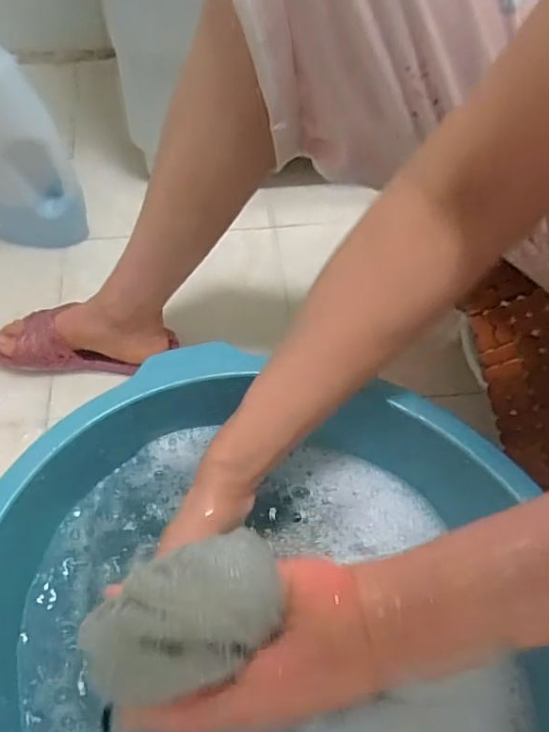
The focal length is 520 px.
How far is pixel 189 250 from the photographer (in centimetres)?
52.1

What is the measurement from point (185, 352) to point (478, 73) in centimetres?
25.2

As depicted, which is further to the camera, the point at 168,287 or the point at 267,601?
the point at 168,287

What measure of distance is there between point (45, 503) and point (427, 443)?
1.003ft

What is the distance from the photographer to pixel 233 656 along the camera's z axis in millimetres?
195

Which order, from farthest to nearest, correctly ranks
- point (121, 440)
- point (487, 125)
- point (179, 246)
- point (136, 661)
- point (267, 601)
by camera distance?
point (179, 246) → point (121, 440) → point (487, 125) → point (267, 601) → point (136, 661)

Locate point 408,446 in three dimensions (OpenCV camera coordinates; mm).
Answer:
(100, 69, 440)

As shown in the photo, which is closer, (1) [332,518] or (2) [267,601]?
(2) [267,601]

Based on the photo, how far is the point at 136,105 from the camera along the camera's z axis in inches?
27.78

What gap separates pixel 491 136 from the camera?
28.5 centimetres

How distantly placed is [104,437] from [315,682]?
0.243m

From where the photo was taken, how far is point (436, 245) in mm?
313

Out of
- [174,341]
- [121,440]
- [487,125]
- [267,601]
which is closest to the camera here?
[267,601]

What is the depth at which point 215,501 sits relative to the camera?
0.338m

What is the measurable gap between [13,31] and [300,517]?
4.558 ft

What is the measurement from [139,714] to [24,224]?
690 millimetres

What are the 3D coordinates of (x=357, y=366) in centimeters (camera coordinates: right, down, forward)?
(4.6, 0.5, 34.1)

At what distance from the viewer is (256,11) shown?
14.75 inches

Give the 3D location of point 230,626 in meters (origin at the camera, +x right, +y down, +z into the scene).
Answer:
(-0.019, 0.107, 0.199)

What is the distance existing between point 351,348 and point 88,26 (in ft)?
4.324

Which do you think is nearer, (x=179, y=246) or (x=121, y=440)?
(x=121, y=440)

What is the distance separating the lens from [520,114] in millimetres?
277

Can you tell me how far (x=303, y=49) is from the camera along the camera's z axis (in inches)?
15.72
